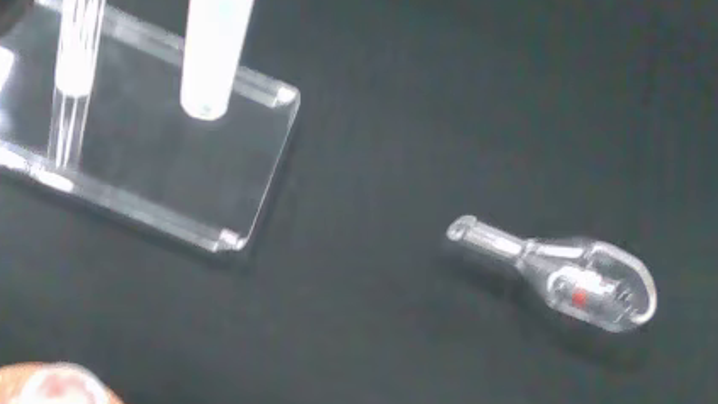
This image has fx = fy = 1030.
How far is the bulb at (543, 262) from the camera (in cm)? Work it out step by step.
Real size ≈ 10.8 cm
Edges: (451, 226), (656, 306)
Size in the image = sqrt((656 - 451)^2 + (306 - 226)^2) = 220 px
Depth = focal length * real size / size in the image = 1030 * 10.8 / 220 = 50.6 cm
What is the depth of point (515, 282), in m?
0.51
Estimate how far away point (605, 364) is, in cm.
50.2
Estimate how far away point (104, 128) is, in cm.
47.7
